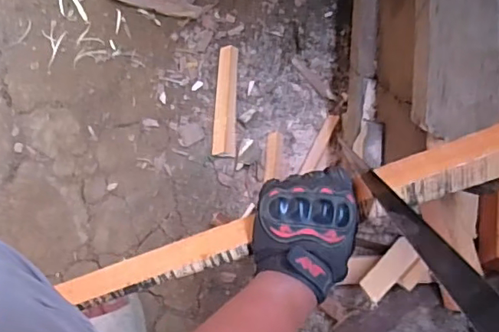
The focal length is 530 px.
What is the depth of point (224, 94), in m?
0.822
